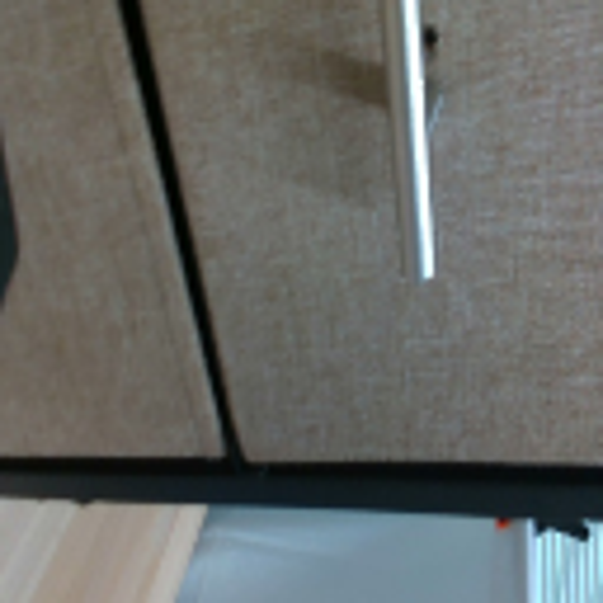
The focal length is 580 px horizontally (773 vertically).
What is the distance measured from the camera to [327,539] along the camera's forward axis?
2.575ft

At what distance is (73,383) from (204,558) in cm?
51.7

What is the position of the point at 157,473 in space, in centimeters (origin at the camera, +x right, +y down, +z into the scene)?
(-7.7, 6.9, 31.1)

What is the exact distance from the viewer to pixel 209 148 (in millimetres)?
240

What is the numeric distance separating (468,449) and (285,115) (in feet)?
0.459

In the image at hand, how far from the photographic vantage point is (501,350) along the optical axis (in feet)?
0.805

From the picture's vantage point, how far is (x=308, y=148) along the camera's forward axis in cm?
23.1

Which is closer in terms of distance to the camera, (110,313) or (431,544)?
(110,313)

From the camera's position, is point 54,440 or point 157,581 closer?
point 54,440

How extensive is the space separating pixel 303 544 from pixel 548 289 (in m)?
0.613

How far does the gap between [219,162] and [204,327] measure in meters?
0.064

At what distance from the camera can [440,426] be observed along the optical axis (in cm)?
26.6

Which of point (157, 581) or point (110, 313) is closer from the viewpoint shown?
point (110, 313)

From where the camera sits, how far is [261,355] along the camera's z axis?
0.900 feet

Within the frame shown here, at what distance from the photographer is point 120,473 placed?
0.316 meters

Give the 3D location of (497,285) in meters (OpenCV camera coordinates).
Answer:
(0.078, -0.005, 0.235)

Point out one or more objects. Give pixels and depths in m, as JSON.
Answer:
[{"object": "top drawer", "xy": [308, 261], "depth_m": 0.250}]

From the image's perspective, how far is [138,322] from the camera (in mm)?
281
